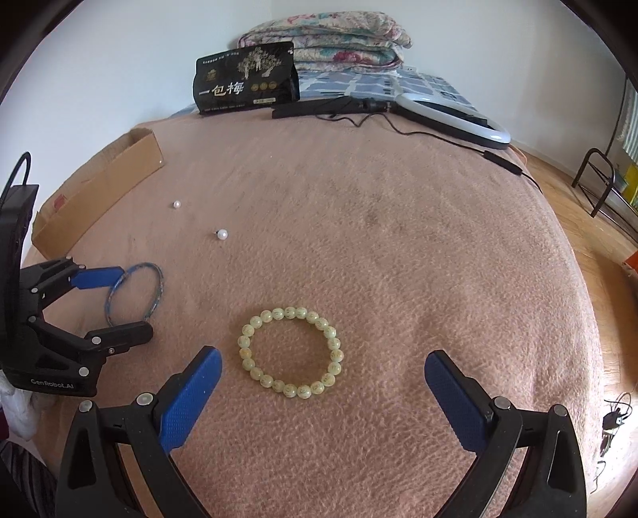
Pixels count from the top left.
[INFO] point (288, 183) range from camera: 236 mm
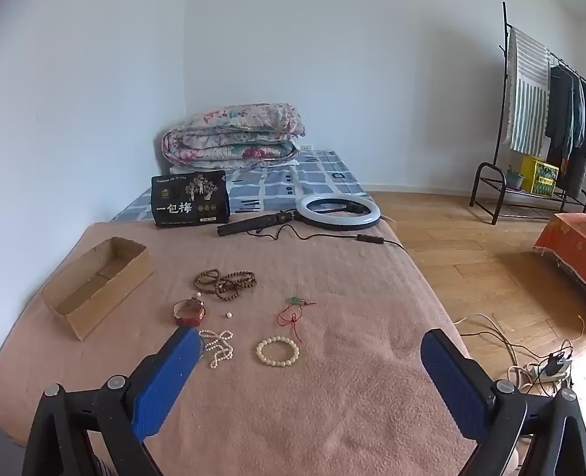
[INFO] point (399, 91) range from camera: 1572 mm
